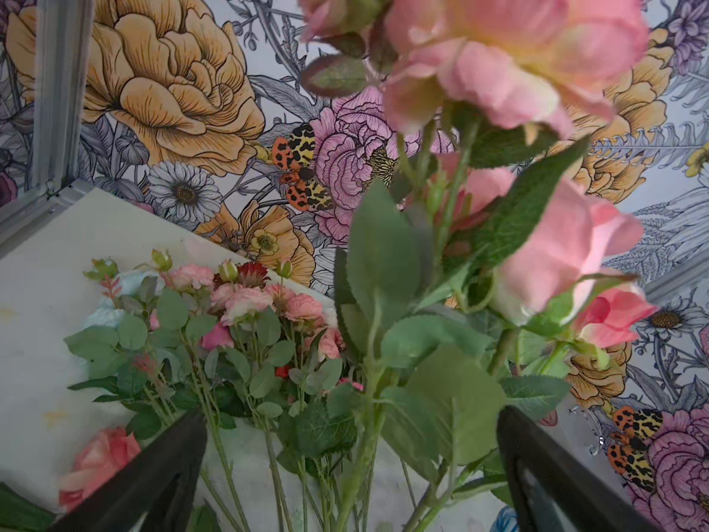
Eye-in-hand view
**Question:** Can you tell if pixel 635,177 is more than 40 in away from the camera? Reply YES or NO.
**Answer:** NO

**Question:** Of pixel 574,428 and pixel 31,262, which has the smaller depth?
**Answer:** pixel 31,262

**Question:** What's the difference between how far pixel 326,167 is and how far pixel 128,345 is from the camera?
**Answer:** Around 6.9 in, I think.

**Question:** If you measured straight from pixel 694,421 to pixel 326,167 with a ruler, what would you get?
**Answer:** Looks like 34.9 in.

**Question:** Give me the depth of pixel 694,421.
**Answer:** That's 24.3 in.

